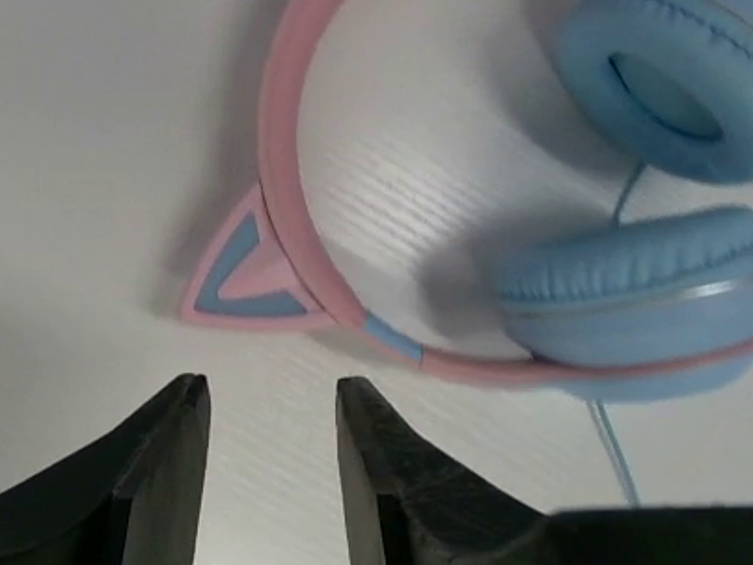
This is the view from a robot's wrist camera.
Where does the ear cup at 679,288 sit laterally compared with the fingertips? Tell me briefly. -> For the ear cup at 679,288: 11.4 cm to the right.
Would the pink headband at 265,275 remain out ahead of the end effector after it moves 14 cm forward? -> No.
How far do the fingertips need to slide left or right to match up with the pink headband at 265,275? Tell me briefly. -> Something like 0.4 cm to the left.
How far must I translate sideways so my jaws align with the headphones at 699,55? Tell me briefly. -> Best guess: 12.2 cm to the right.
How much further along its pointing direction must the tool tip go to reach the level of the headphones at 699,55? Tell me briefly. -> Estimated 10.6 cm.
